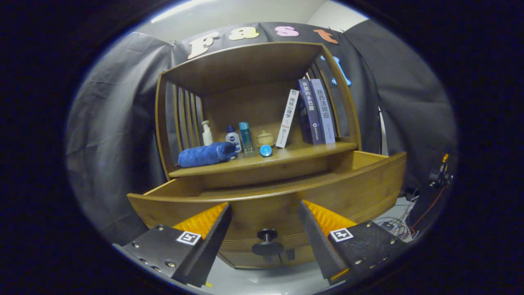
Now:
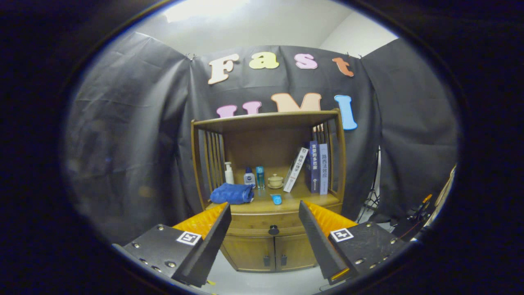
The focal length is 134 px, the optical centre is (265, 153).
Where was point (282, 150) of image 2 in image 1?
[269, 105]
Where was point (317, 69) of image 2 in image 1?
[299, 36]
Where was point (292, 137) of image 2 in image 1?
[280, 91]
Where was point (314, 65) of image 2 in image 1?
[295, 34]
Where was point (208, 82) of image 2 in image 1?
[188, 57]
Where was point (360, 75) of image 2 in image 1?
[345, 44]
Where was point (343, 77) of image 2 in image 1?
[327, 43]
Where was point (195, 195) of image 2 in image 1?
hidden
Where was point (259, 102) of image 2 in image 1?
hidden
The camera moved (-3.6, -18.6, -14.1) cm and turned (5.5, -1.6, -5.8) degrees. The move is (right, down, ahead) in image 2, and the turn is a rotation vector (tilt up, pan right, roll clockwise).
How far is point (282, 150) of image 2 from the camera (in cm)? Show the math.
Match in image 1: (269, 105)
Lens distortion: too large to triangulate
Depth ≈ 78.8 cm
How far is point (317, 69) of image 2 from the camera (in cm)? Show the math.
Match in image 1: (299, 36)
Lens distortion: too large to triangulate
Depth ≈ 90.3 cm
